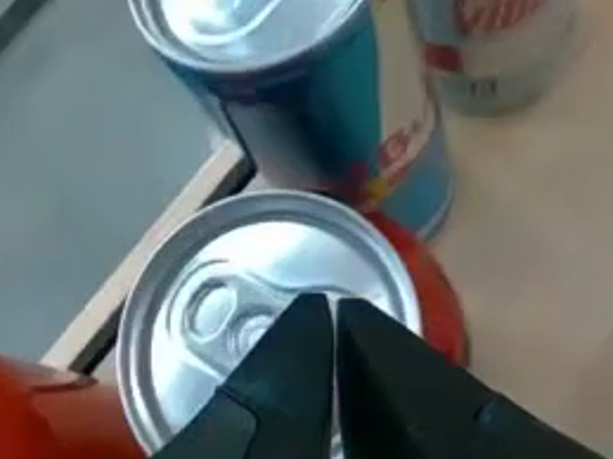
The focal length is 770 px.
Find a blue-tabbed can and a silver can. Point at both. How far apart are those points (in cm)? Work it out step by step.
Blue-tabbed can: at (268, 5), depth: about 13.8 cm
Silver can: at (280, 244), depth: about 13.3 cm
Offset in the image plane: about 4.3 cm
Depth offset = 13.8 - 13.3 = 0.5 cm
Distance = sqrt(offset in the image plane^2 + depth offset^2) = sqrt(4.3^2 + 0.5^2) = 4.3 cm
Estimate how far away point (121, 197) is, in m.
1.307
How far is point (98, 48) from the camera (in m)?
1.427
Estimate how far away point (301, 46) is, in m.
0.131
